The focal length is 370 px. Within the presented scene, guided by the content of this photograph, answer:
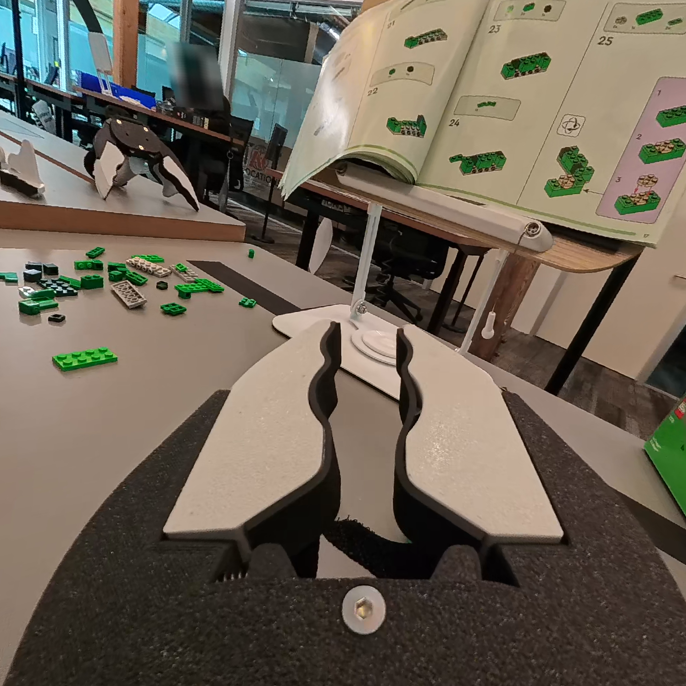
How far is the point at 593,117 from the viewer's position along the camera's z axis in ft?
0.888

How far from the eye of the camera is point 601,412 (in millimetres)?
2174

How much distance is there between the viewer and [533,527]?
0.198 feet

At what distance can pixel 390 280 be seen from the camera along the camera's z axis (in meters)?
2.633

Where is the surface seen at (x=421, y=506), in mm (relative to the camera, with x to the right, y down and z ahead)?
(15, 30, 67)

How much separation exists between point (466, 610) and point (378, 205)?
39.6 centimetres

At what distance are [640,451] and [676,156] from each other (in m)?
0.279

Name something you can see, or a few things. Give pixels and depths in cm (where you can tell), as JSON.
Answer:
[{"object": "glass wall", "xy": [260, 174]}, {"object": "open instruction booklet", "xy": [547, 105], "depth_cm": 28.6}]

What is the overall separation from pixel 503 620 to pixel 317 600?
0.081 ft

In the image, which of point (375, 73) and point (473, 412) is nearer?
point (473, 412)

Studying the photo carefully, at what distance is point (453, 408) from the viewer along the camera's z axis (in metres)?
0.086

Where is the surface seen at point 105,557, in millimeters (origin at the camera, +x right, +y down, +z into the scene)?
(-37, 34, 60)

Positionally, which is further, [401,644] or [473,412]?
[473,412]

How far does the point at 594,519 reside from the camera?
0.061 metres

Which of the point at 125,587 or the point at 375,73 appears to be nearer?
the point at 125,587

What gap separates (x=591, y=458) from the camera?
31.9 cm

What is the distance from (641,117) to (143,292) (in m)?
0.450

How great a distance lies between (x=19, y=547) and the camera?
5.92 inches
